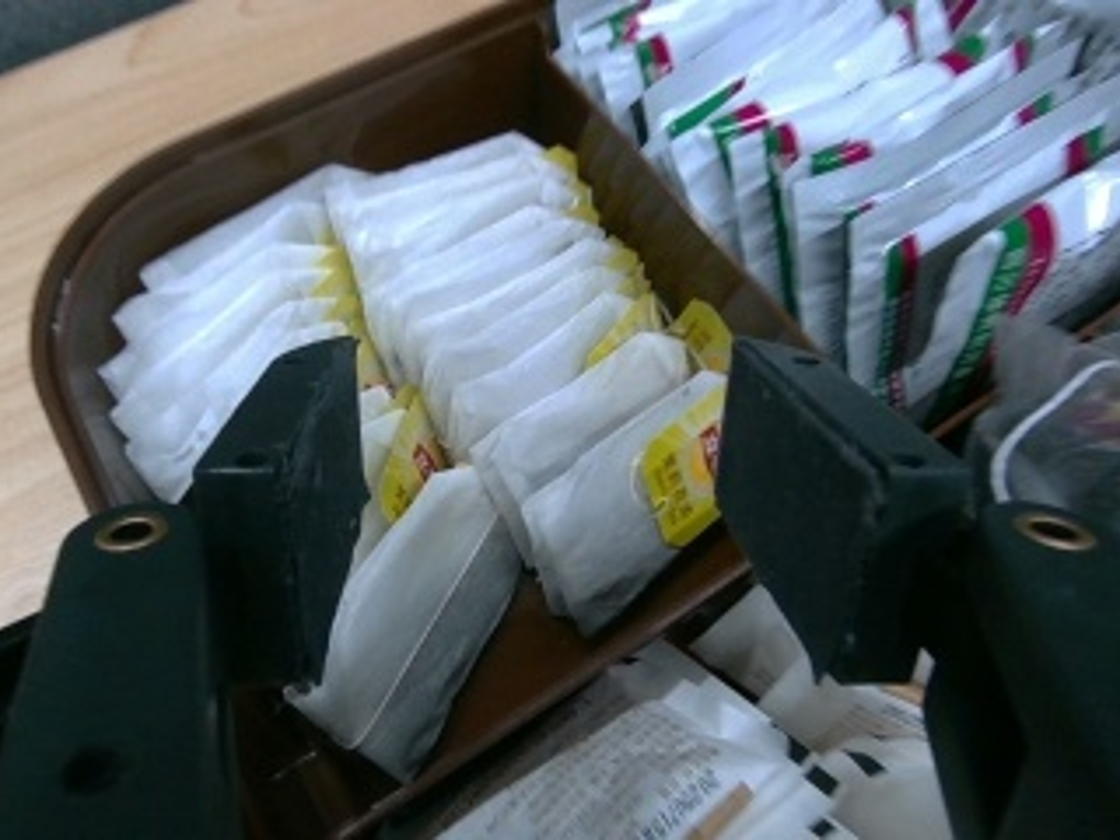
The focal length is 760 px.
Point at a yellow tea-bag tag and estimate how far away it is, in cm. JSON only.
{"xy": [677, 463], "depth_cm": 15.8}
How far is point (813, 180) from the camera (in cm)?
14.8
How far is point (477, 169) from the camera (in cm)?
17.8
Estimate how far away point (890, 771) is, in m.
0.118
